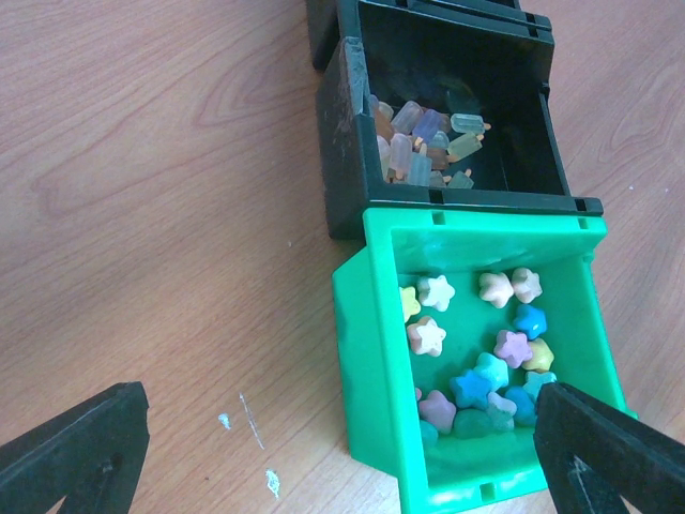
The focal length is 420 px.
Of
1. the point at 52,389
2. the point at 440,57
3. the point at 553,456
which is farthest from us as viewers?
the point at 440,57

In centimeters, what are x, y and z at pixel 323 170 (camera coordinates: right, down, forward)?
(-0.9, -5.4, 25.6)

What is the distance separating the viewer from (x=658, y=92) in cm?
42.5

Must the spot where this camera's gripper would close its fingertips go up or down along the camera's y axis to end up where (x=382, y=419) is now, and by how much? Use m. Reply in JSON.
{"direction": "down", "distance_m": 0.035}

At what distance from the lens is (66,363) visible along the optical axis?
0.623 ft

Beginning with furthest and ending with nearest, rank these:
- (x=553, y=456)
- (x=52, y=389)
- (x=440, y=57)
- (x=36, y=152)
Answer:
(x=440, y=57) → (x=36, y=152) → (x=52, y=389) → (x=553, y=456)

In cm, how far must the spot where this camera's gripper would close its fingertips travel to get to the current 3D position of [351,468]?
14.6

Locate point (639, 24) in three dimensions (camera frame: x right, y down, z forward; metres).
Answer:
(0.326, -0.255, 0.450)

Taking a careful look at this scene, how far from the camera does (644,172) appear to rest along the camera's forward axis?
37.9 cm

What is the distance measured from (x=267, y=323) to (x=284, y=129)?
12.3cm

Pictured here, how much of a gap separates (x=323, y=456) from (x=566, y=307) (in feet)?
0.575

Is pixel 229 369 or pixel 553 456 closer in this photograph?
pixel 553 456

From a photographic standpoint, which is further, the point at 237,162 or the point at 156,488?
the point at 237,162

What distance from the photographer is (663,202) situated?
1.235 feet

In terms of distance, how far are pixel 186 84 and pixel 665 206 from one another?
0.412m

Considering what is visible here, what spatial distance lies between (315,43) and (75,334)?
22.0 cm

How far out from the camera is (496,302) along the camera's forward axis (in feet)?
0.879

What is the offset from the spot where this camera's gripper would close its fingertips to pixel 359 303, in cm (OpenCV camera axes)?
(0.9, -1.2, 11.2)

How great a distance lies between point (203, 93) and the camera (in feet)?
0.824

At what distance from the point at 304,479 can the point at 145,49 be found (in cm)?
25.7

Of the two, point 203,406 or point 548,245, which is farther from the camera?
point 548,245

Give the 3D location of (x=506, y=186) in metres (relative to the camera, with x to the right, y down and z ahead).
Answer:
(0.125, -0.054, 0.310)

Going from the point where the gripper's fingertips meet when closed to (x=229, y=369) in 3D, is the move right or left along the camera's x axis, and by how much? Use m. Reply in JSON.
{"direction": "left", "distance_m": 0.056}

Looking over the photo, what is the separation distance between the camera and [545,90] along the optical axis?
0.939 feet

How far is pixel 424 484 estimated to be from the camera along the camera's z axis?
0.491 ft

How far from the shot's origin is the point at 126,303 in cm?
20.5

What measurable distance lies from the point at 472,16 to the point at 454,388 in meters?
0.211
